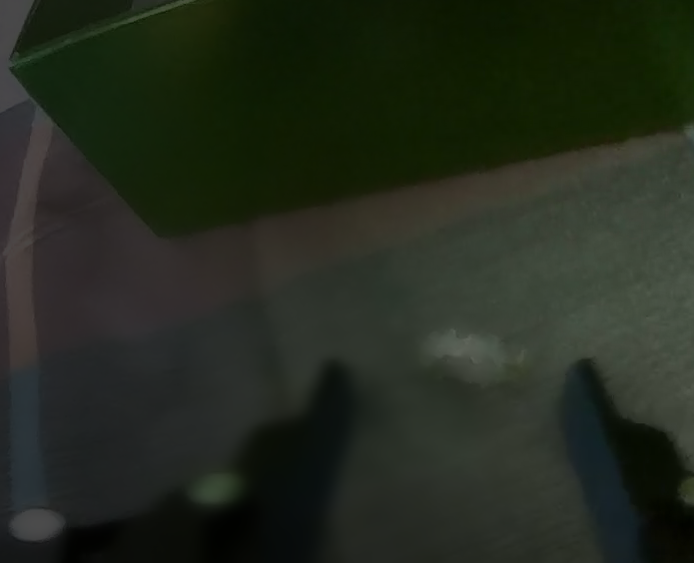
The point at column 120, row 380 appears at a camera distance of 0.15 m.
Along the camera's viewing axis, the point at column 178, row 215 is 0.16 m out.
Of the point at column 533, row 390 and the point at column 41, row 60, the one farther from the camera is the point at column 533, row 390.
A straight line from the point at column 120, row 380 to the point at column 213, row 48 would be 0.09 m long.
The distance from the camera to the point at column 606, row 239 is 0.14 m.
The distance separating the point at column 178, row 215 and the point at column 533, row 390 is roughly 0.10 m.
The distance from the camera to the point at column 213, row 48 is 0.11 m.
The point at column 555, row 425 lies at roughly 0.12 m from the camera.
